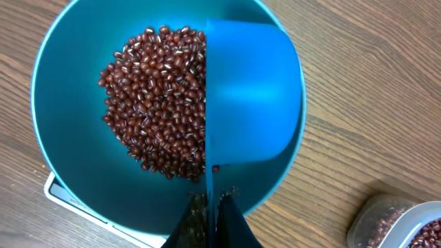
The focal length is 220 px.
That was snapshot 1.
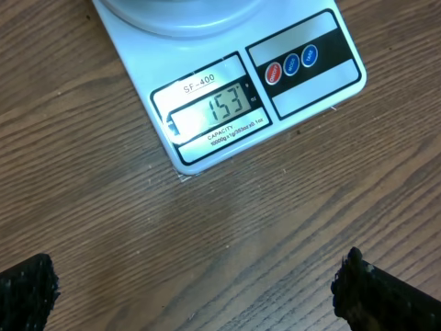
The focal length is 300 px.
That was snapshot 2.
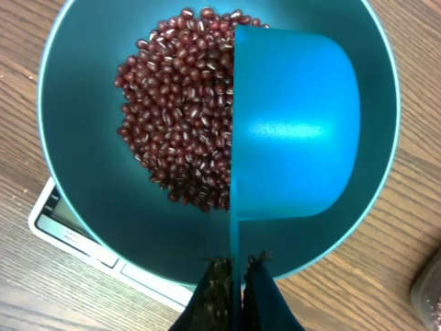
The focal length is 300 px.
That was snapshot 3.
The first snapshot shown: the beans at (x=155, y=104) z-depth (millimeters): 179
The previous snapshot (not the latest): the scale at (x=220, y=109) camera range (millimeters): 205
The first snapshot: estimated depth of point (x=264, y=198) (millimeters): 144
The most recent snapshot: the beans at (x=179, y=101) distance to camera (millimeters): 180
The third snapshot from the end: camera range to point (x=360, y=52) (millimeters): 243
